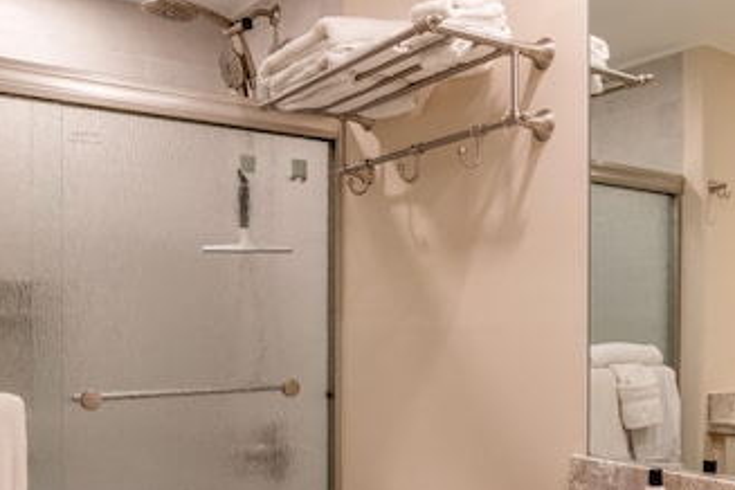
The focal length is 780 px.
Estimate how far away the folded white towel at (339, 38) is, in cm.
172.9
